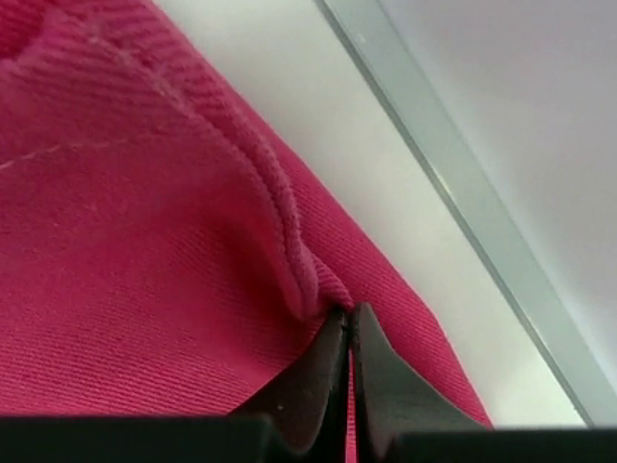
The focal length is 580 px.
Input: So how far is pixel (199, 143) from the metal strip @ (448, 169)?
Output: 5.1 inches
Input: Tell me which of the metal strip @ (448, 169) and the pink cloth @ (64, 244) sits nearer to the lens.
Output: the pink cloth
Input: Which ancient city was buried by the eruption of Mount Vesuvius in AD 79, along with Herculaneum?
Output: Pompeii was buried by the eruption.
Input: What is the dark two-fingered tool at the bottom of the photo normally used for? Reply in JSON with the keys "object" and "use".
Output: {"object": "gripper", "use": "grasping and holding things"}
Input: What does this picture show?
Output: A dark two-fingered gripper is at the edge of a piece of knitted-looking fabric lying on a pale surface, next to a long straight strip.
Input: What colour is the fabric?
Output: The fabric is a deep pinkish red.
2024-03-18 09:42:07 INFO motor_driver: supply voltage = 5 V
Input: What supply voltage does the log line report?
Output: 5 V
